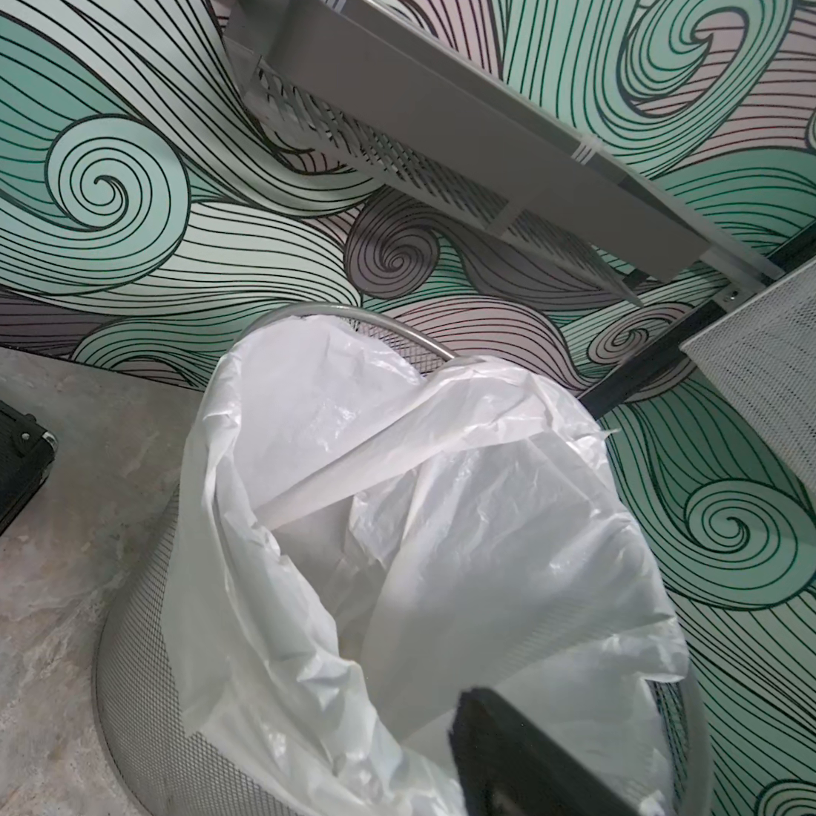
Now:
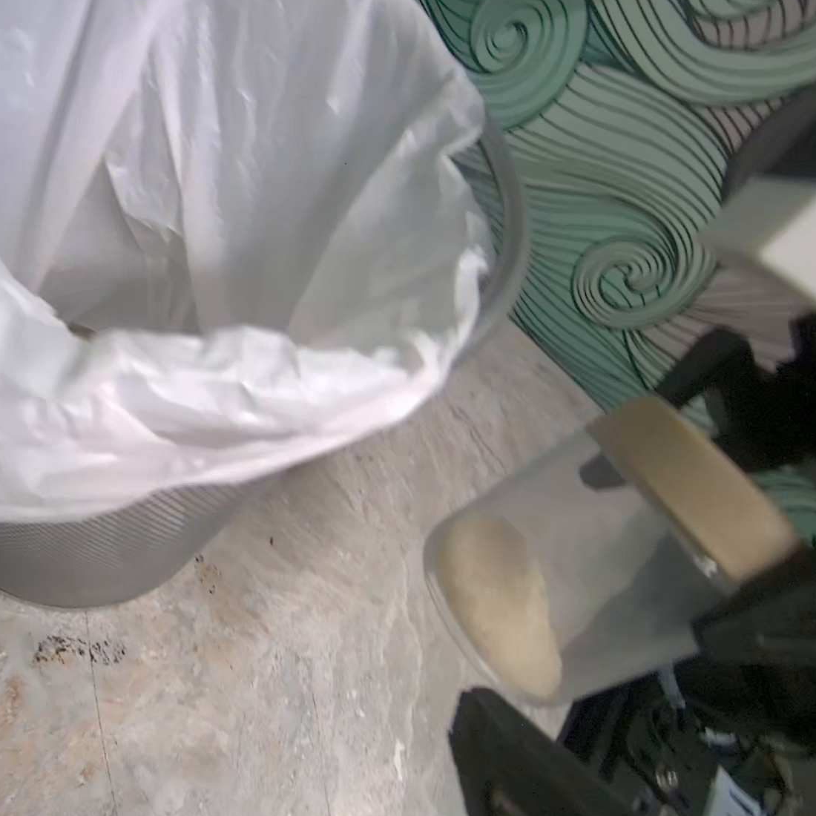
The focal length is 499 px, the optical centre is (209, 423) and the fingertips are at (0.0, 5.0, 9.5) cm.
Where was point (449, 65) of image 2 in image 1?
[663, 606]
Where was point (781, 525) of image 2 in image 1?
out of view
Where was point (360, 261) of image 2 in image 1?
[542, 710]
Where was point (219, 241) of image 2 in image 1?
[414, 592]
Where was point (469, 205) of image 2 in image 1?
[658, 740]
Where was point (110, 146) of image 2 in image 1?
[364, 491]
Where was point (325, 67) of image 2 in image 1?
[556, 540]
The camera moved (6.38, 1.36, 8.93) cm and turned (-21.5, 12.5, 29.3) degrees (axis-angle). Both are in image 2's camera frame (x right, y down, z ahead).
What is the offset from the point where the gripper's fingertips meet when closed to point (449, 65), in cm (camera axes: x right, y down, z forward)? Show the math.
Match in image 1: (663, 606)
Lens distortion: small, but non-square pixels can throw off triangulation
Depth ≈ 20.5 cm
Right of the camera ≈ 9.9 cm
Down from the camera ≈ -13.8 cm
Offset = (right, down, depth) - fingertips = (9.9, -13.8, 20.5) - (0.0, 5.0, 9.5) = (9.9, -18.8, 11.0) cm
If I closed now, would that point be between the fingertips? no
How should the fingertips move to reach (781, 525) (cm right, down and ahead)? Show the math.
Match in image 1: out of view, so can't triangulate
Depth ≈ 16.0 cm
Right of the camera ≈ 18.4 cm
Down from the camera ≈ 3.0 cm
Offset = (right, down, depth) - fingertips = (18.4, 3.0, 16.0) - (0.0, 5.0, 9.5) = (18.4, -2.0, 6.5) cm
If I closed now, would that point be between the fingertips? no
